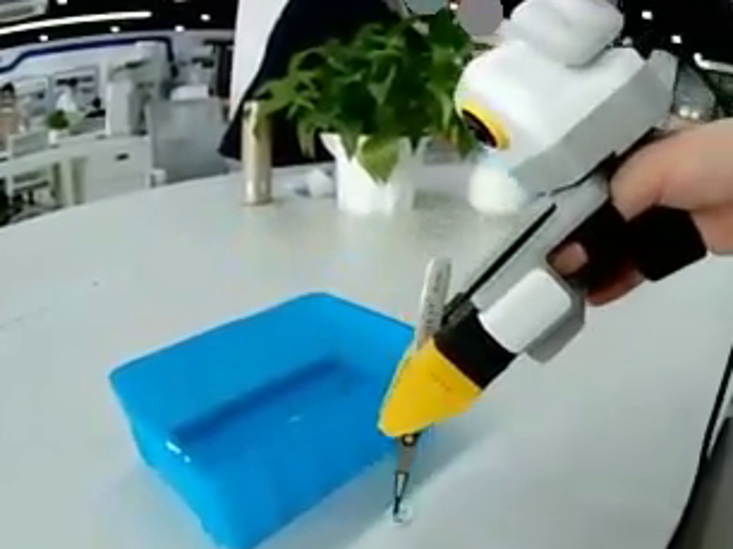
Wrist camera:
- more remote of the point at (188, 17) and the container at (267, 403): the point at (188, 17)
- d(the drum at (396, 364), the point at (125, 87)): can't see any drum
